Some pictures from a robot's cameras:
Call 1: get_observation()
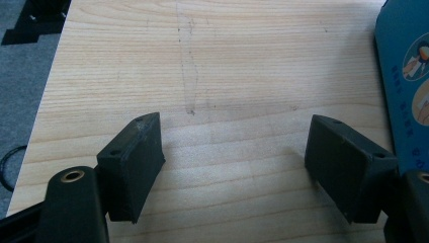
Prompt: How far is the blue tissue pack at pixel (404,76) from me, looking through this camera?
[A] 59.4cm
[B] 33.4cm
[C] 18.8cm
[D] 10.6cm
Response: [D]

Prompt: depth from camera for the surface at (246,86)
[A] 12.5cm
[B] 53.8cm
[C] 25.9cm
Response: [A]

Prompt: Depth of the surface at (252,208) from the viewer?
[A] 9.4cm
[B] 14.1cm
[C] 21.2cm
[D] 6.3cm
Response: [A]

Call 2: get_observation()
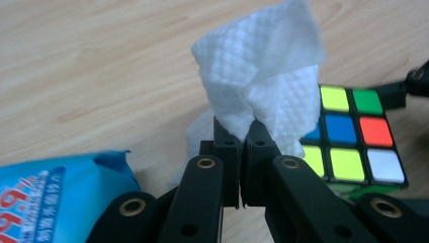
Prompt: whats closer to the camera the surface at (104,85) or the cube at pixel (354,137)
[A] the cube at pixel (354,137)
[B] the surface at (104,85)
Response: [A]

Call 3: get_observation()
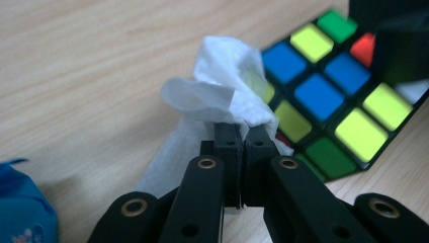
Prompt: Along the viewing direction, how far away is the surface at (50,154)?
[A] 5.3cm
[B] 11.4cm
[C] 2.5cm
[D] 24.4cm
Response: [B]

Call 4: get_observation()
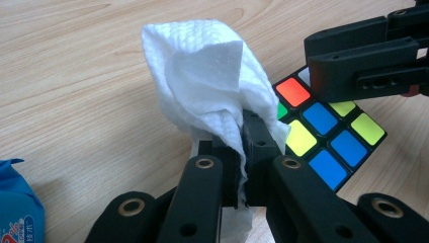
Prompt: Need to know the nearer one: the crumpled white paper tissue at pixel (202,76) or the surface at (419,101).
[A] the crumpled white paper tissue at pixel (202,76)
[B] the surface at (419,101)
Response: [A]

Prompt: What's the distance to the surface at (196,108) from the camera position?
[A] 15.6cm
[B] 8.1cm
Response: [B]

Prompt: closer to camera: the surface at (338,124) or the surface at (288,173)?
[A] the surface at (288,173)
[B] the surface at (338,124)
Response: [A]

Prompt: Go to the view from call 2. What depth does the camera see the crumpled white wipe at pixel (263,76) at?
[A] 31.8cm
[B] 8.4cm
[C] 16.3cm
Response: [B]

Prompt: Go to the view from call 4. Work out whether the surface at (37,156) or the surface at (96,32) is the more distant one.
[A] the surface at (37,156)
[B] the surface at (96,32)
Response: [B]

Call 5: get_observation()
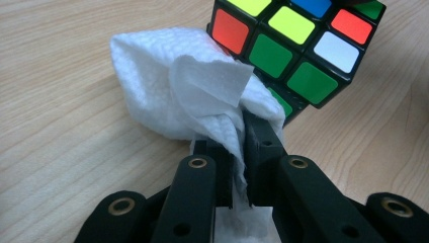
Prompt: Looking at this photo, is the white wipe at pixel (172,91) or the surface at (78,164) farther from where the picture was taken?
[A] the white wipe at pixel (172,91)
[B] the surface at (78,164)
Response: [B]

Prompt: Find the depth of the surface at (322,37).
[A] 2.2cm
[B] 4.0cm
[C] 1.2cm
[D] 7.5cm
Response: [D]

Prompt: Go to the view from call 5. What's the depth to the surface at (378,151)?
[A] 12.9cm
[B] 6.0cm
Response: [A]

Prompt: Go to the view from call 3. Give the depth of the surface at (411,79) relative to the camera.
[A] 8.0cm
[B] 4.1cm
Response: [A]

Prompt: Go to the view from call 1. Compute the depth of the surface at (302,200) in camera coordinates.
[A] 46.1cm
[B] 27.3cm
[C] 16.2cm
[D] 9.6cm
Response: [D]

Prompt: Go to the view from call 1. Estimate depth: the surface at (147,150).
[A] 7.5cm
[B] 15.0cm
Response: [A]

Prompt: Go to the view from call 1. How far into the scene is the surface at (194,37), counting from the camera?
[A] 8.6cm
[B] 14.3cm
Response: [B]

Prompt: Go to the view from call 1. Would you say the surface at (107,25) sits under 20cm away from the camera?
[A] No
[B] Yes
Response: [B]

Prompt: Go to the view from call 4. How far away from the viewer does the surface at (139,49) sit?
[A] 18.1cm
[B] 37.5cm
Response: [A]

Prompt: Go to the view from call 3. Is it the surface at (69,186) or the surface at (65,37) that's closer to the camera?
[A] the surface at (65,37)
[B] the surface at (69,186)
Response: [B]

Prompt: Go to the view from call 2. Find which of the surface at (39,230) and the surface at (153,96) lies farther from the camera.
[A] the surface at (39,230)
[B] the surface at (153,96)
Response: [B]

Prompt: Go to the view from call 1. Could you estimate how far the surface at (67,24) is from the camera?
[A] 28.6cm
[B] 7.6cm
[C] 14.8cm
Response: [C]

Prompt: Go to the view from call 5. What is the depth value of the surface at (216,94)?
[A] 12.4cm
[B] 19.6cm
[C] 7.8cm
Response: [C]

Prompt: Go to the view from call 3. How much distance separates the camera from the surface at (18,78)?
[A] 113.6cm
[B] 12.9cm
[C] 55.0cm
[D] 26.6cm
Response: [B]

